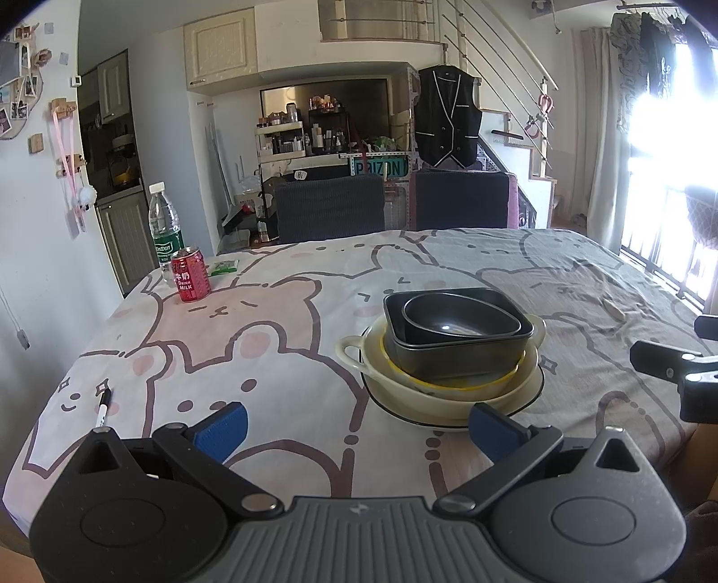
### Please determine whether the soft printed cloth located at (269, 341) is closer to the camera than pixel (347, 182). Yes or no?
Yes

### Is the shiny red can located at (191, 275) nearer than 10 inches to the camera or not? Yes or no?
No

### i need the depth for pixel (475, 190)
118.8 centimeters

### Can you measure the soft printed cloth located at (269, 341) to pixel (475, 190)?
108.6 centimeters

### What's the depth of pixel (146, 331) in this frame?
51.0 centimeters

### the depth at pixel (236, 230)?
243.6 centimeters

